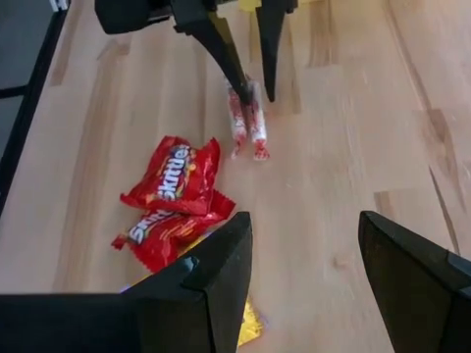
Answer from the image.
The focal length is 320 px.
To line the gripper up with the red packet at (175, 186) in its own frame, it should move 9 cm to the left and 4 cm down.
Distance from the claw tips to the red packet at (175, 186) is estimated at 16 cm.
